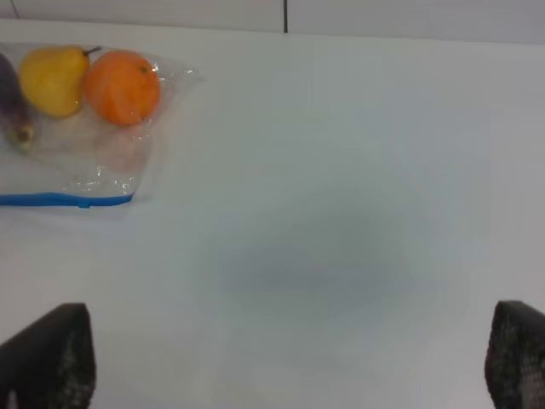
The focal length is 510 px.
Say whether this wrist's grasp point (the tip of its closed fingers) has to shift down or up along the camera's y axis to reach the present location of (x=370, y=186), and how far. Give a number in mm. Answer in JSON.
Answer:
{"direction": "up", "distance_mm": 48}

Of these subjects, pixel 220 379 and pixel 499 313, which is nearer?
pixel 499 313

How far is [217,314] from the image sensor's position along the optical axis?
1.163 feet

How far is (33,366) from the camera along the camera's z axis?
3.69 inches

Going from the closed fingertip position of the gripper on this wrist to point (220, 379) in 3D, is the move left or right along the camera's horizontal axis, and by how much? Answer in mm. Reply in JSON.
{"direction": "left", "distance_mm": 36}

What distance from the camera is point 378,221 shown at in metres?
0.399

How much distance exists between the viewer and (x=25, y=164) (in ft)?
1.441

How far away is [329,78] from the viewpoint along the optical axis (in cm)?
50.9

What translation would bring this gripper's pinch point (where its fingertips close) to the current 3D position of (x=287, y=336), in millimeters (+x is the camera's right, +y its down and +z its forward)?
(7, 55, 223)

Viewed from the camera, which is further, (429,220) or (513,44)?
(513,44)

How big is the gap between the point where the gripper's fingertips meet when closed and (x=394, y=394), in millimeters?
226

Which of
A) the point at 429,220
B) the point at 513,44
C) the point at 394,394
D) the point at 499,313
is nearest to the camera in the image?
the point at 499,313

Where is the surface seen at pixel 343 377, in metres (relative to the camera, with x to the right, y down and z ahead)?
(0.046, 0.106, 0.325)

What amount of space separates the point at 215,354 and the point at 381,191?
185 mm

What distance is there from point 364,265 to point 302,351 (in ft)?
0.263

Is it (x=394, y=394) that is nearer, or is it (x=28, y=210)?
(x=394, y=394)

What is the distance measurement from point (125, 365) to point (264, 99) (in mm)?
275

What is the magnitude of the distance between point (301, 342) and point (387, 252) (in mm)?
96

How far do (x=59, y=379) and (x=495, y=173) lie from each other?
15.73 inches

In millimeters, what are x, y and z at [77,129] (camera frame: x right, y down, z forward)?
(-172, -70, 463)

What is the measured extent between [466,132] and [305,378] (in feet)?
0.870

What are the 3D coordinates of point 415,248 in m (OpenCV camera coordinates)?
(0.108, 0.030, 0.383)

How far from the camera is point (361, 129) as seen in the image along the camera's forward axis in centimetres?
46.4

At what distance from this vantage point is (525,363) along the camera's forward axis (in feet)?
0.338

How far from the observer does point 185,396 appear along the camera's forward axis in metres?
0.321

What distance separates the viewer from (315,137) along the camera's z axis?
458 mm

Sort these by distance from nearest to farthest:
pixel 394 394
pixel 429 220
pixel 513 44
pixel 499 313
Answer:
pixel 499 313, pixel 394 394, pixel 429 220, pixel 513 44
